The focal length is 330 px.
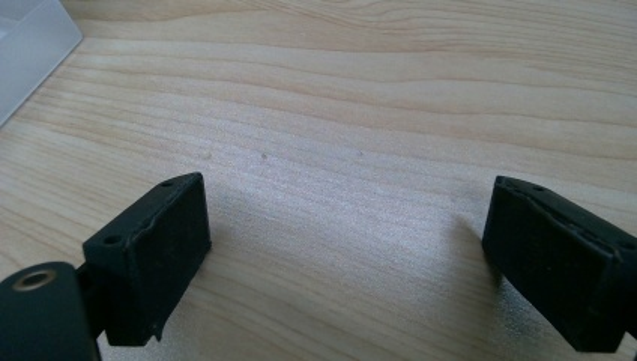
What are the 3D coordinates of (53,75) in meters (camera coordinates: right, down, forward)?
(-0.106, -0.042, 0.130)

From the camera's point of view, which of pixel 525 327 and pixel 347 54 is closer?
pixel 525 327

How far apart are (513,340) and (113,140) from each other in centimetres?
14.1

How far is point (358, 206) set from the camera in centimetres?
10.4

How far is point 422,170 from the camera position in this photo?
110mm

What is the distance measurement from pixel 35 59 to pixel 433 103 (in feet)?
0.498

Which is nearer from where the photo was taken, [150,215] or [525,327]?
[150,215]

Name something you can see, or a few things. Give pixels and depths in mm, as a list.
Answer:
- case [29,53]: 121 mm

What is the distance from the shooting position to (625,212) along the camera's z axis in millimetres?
103

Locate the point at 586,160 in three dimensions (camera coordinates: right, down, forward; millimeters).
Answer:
(93, -7, 112)

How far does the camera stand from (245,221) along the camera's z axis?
0.102 metres

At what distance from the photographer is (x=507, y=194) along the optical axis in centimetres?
8.0

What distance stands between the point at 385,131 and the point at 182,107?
0.076 meters

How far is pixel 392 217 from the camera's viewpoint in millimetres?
103

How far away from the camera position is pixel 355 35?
140mm

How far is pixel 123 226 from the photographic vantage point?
6.2cm

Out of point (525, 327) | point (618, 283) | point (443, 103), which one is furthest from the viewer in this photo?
point (443, 103)

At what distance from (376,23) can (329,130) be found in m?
0.061
